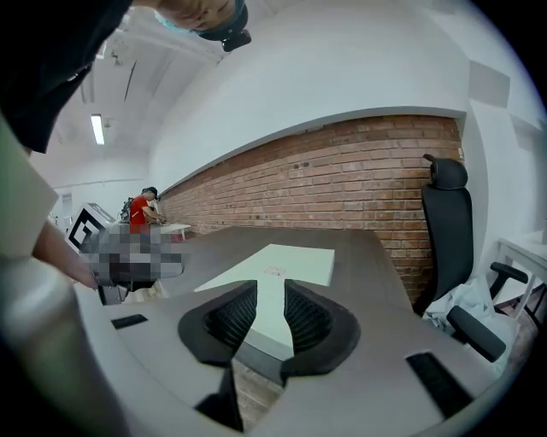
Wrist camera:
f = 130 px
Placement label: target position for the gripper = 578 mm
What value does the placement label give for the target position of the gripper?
578 mm
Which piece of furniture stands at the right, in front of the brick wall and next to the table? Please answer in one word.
Chair
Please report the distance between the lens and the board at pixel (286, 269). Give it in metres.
0.298 m
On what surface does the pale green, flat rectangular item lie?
A dark table
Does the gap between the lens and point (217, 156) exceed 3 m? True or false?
false
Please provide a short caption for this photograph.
A gripper faces a pale green sheet on a dark table in a room with a brick wall.
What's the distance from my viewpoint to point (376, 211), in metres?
0.631 m
